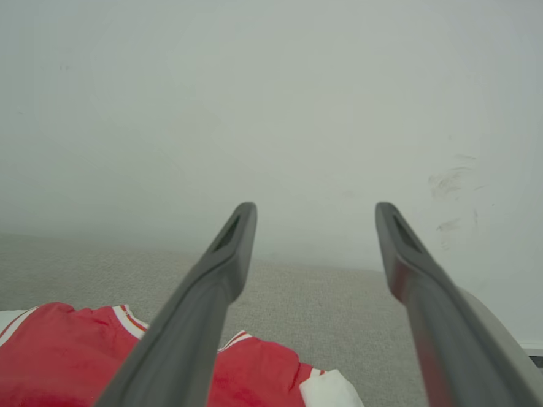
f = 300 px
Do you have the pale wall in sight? yes
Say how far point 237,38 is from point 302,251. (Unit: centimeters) 42.6
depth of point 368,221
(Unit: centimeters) 59.5
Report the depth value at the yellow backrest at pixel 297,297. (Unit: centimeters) can't see any yellow backrest
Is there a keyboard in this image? no
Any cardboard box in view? no
